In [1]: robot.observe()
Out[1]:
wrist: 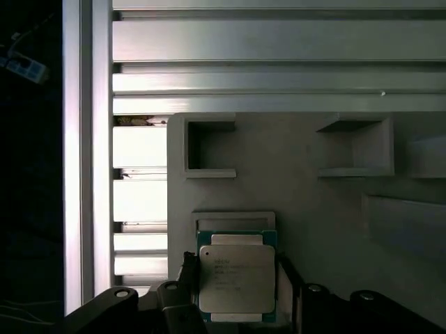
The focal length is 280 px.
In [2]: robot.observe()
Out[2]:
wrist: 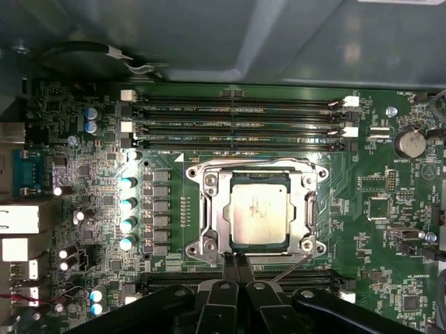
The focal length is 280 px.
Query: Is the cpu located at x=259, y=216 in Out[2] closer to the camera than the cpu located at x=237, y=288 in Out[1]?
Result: no
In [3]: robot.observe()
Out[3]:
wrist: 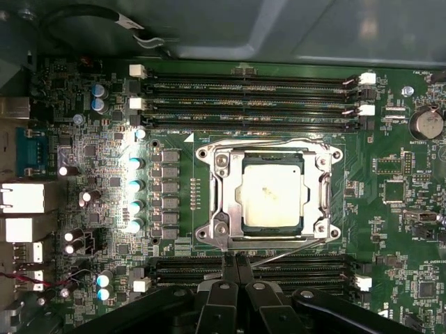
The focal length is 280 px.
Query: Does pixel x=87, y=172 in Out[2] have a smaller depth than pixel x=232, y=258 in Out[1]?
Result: no
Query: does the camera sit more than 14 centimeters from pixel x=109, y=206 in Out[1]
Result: yes
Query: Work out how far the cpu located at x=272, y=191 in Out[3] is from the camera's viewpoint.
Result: ~18.8 centimeters
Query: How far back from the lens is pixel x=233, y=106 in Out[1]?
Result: ~20.6 centimeters
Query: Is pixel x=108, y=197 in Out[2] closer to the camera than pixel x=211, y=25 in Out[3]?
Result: no
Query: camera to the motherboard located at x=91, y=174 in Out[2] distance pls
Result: ~19.4 centimeters
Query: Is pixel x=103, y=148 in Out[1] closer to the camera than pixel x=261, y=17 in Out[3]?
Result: no
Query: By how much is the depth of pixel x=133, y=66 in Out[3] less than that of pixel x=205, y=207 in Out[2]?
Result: 2.7 centimeters
